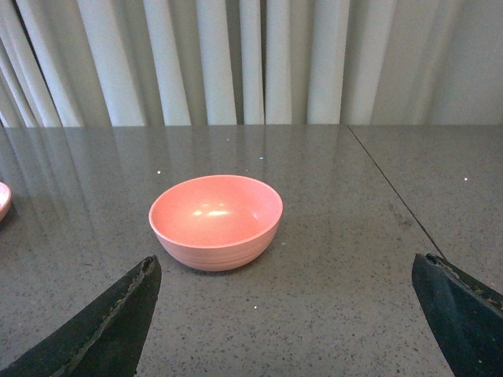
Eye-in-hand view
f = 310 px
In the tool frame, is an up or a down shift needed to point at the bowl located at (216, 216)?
You'd move down.

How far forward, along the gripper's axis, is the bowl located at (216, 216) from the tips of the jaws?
Around 24.4 centimetres to go.

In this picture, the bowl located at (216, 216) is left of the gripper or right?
Left.

